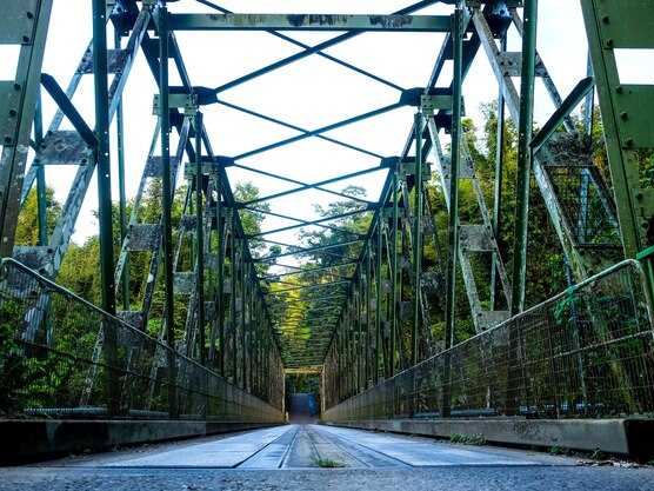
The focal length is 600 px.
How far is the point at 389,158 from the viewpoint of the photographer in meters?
14.7

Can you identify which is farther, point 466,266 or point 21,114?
point 466,266

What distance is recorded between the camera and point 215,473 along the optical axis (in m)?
2.64

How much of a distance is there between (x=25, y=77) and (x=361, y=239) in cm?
1814

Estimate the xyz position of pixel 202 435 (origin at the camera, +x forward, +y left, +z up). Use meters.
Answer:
(9.60, 1.99, -3.03)

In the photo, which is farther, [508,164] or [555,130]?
[508,164]

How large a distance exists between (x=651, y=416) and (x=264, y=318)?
30.1 metres

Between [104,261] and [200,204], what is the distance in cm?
580

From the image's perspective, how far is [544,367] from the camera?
14.3ft

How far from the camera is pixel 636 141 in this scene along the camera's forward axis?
3967 mm

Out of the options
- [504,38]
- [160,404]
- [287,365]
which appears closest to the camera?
[160,404]

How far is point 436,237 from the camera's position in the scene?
1130 centimetres

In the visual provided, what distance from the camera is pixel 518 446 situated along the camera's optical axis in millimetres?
4565

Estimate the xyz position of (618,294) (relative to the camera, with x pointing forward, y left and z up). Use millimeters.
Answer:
(3401, -1619, -275)

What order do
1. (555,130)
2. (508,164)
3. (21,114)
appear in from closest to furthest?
(21,114)
(555,130)
(508,164)

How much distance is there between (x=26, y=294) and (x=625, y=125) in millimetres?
3915

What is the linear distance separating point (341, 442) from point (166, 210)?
388 cm

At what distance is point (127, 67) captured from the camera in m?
7.14

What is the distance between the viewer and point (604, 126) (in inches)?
158

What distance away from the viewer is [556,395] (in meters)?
4.09

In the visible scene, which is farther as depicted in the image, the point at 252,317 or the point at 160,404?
the point at 252,317

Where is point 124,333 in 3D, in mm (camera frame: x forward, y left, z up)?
(5467, 1858, -807)

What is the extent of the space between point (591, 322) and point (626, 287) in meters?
0.39
